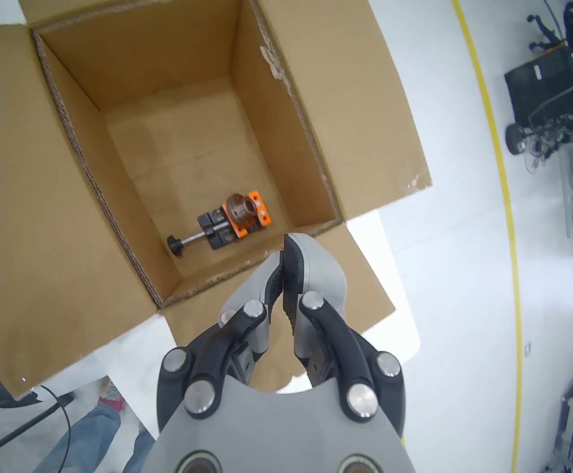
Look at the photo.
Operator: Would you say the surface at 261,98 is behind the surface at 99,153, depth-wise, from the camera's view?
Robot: yes
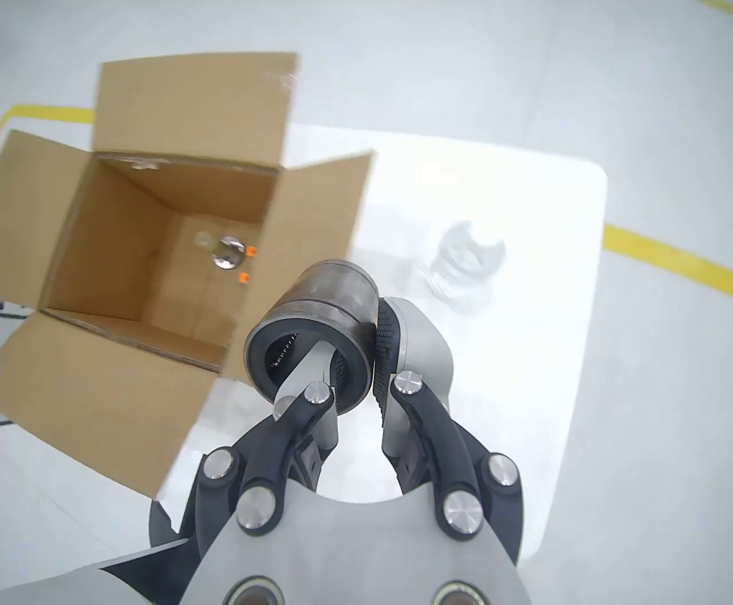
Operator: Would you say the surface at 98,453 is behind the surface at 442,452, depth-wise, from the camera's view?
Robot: yes
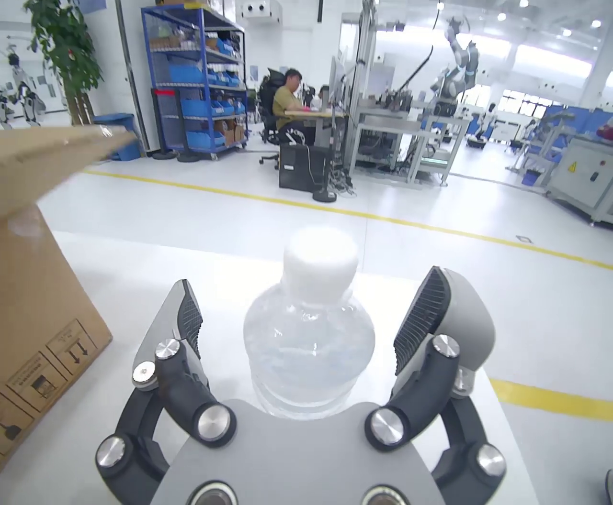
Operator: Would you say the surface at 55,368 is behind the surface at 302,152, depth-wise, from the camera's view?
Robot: no
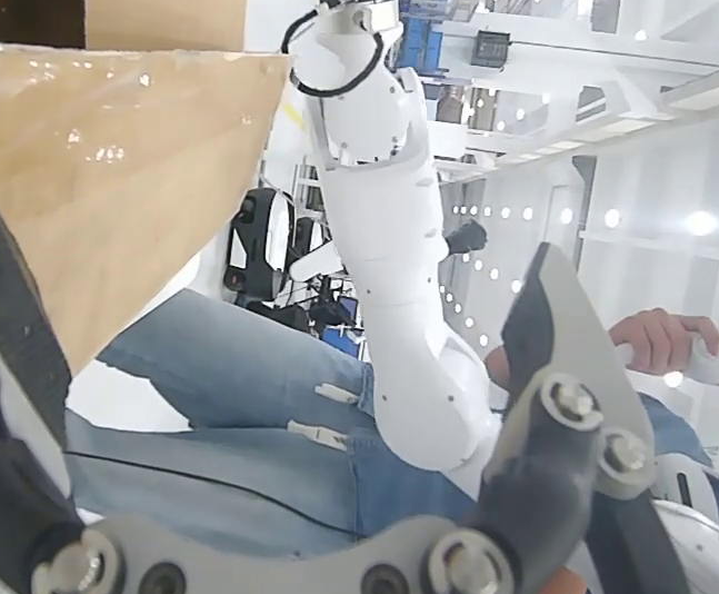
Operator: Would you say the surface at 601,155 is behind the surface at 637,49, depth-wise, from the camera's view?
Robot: yes
